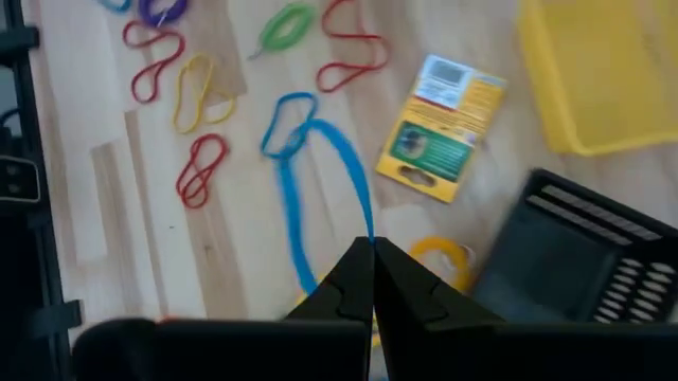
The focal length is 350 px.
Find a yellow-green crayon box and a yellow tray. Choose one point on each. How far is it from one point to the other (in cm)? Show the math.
Yellow-green crayon box: pixel (450, 106), depth ≈ 29.3 cm
Yellow tray: pixel (599, 42), depth ≈ 29.1 cm
Gap across the image ≈ 13.8 cm
Depth gap = 29.3 − 29.1 = 0.2 cm
Straight-line distance = √(gap across the image² + depth gap²) = √(13.8² + 0.2²) = 13.8 cm
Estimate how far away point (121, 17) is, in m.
0.368
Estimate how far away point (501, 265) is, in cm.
27.8
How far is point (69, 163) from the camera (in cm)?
35.2
